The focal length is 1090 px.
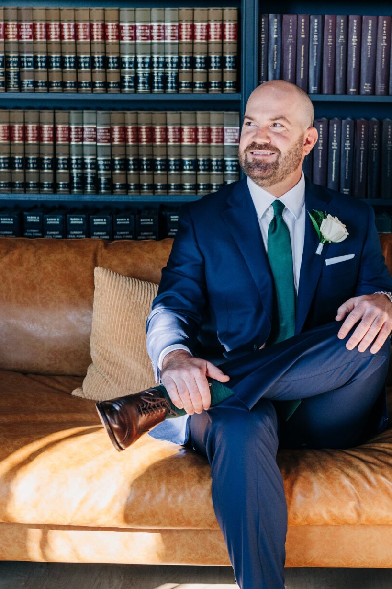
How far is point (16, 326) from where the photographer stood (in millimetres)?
2900

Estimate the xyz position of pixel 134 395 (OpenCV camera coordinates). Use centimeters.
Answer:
(-12, 20, 220)

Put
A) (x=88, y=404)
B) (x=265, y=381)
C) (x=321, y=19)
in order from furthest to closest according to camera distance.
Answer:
(x=321, y=19), (x=88, y=404), (x=265, y=381)

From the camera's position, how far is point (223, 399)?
7.41 feet

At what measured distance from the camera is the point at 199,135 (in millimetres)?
3763

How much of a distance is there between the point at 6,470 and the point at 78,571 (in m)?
0.51

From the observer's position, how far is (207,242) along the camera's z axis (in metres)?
2.54

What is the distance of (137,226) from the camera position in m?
3.85

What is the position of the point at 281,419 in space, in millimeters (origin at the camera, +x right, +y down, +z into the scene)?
(187, 273, 2390)

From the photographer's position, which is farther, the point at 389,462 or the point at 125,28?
the point at 125,28

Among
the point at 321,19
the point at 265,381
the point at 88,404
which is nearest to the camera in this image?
the point at 265,381

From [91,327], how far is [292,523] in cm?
83

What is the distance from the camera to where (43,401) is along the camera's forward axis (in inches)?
106

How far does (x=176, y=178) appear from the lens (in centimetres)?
381

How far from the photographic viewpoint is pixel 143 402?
219 cm

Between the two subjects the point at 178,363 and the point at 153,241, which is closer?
the point at 178,363

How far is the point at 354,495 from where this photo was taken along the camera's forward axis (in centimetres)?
222

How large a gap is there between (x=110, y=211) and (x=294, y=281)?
1501mm

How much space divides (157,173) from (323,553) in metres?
1.83

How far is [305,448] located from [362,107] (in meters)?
1.92

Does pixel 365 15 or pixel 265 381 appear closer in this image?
pixel 265 381

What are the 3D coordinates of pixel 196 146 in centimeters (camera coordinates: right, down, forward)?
(0, -52, 378)

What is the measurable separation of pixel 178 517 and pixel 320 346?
0.46 metres
